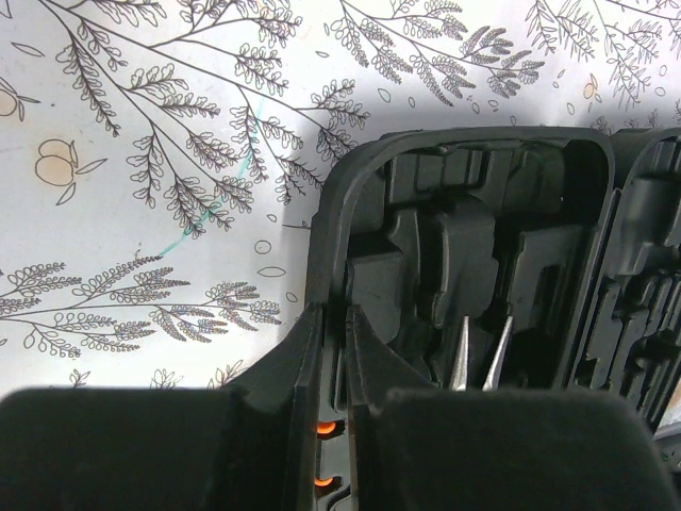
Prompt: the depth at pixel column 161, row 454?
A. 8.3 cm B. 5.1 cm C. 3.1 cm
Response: C

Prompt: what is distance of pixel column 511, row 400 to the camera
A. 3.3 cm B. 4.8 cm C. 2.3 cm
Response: A

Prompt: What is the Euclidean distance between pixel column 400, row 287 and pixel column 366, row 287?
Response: 2.1 cm.

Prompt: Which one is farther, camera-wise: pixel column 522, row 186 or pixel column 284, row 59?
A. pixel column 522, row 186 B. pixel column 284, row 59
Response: A

